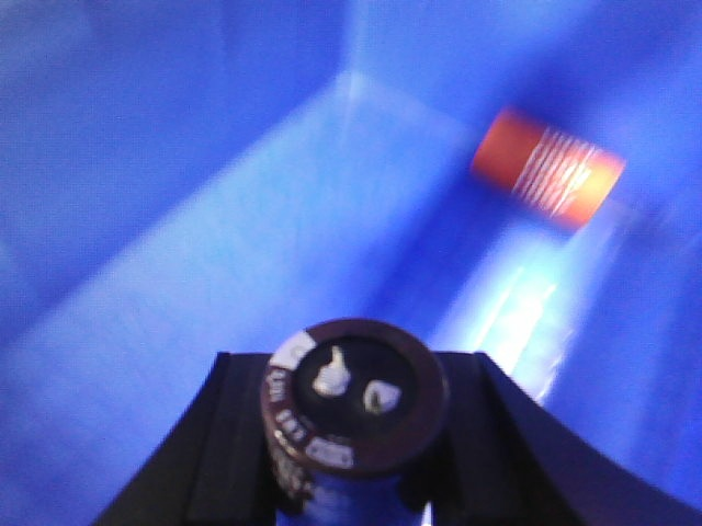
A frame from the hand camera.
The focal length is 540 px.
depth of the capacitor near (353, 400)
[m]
0.083 m
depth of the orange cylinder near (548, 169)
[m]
0.340 m
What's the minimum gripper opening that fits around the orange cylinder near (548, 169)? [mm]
51 mm
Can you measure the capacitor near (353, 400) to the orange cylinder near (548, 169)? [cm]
29.3 cm
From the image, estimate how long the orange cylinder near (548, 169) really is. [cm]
8.4 cm
